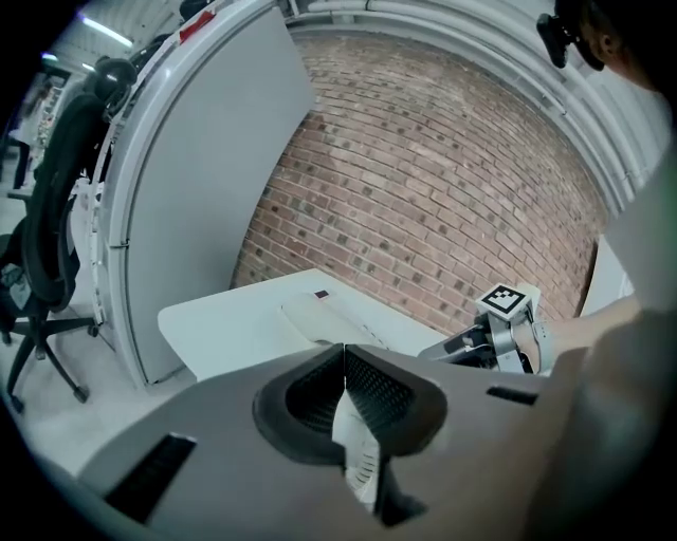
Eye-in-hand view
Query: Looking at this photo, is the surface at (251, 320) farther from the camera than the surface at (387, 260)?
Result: no
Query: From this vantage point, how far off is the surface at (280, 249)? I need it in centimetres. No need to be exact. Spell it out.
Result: seventy-three centimetres
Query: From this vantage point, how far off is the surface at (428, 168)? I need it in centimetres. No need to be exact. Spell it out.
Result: fifty-eight centimetres
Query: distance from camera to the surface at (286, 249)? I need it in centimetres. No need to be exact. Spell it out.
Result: seventy-two centimetres
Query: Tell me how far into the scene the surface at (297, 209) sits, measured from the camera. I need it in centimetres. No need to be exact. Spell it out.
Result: sixty-nine centimetres
